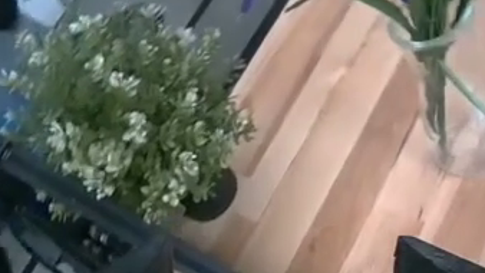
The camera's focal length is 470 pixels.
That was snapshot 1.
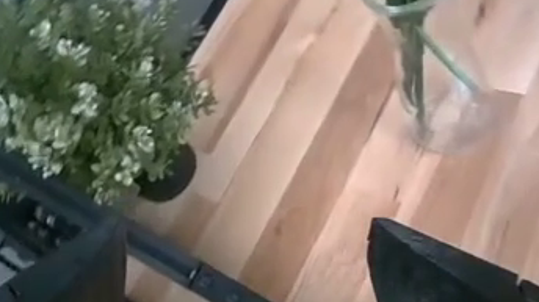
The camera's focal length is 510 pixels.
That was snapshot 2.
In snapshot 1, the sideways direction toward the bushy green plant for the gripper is left.
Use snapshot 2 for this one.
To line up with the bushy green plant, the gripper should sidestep left.
